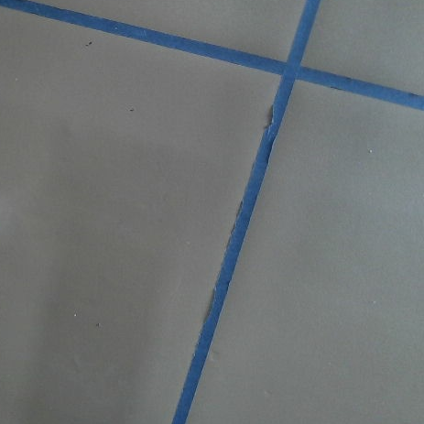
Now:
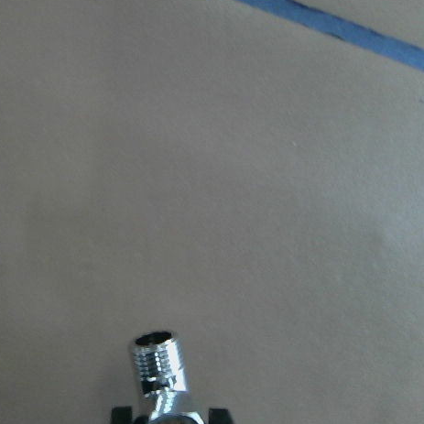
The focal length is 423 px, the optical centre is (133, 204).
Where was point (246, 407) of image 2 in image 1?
[0, 236]
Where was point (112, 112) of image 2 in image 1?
out of view
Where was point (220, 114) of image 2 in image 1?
out of view
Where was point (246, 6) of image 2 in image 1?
out of view
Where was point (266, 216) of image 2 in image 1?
[3, 123]
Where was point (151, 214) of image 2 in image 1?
out of view
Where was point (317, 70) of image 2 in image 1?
[26, 35]
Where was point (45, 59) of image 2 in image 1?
out of view
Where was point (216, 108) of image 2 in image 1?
out of view
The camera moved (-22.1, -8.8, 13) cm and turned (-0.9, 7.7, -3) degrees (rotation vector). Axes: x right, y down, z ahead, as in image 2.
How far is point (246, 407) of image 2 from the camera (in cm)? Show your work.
Same point in image 1: (0, 236)
Lens distortion: small
Without the rotation = (0, 236) rotated by (0.9, -7.7, 3) degrees = (-67, 222)
Shift in x = -67 − 246 = -313 px
Pixels from centre = -67 − 133 = -200 px
Depth = (focal length × move right − pixels from centre × move ahead) ÷ shift = (423 × (-22.1) − (-200) × 13) ÷ (-313) = (-9348.3 − (-2600)) ÷ (-313) = -6748.3 ÷ (-313) = 21.6 cm
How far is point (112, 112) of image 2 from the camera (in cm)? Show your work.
Same point in image 1: out of view, so can't triangulate
Depth ≈ 21.2 cm
